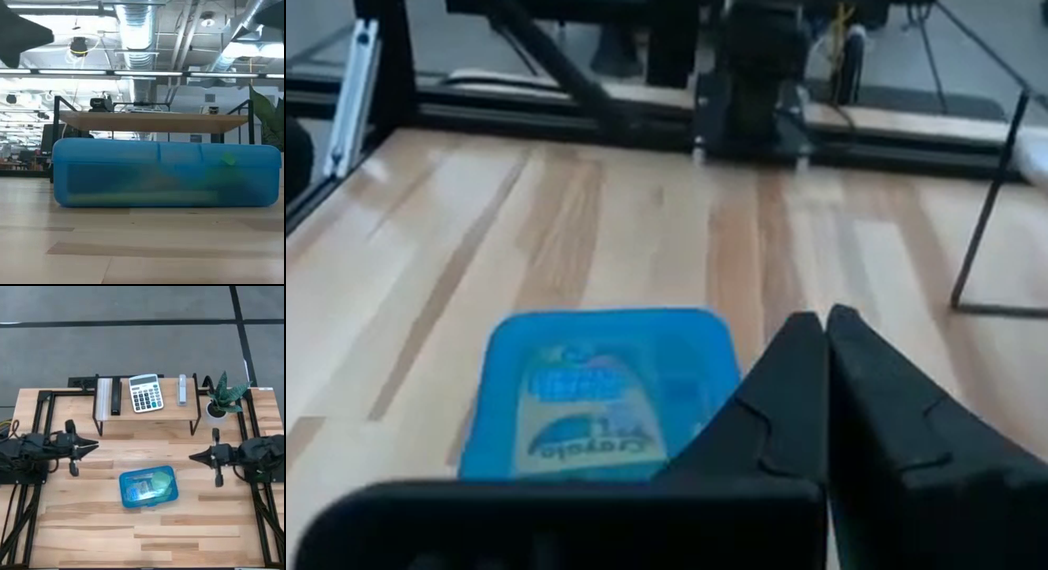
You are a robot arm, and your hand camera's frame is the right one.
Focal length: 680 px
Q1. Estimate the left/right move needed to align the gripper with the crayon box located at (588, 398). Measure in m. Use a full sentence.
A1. The off-center distance of the crayon box located at (588, 398) from the gripper centerline is 0.090 meters to the left.

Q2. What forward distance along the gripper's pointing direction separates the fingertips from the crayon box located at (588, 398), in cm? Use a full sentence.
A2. The axial distance from the jaws to the crayon box located at (588, 398) is 20.1 centimeters.

